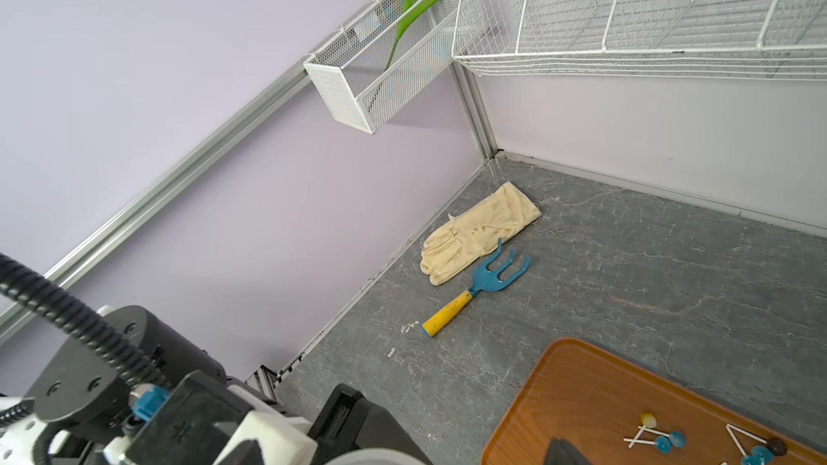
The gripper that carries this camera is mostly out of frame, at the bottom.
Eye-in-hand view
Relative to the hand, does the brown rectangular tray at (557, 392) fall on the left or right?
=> right
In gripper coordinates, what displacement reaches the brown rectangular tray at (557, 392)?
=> 20.4 centimetres to the right, 25.9 centimetres down and 28.2 centimetres forward
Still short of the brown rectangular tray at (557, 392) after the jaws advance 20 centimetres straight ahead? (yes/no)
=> yes
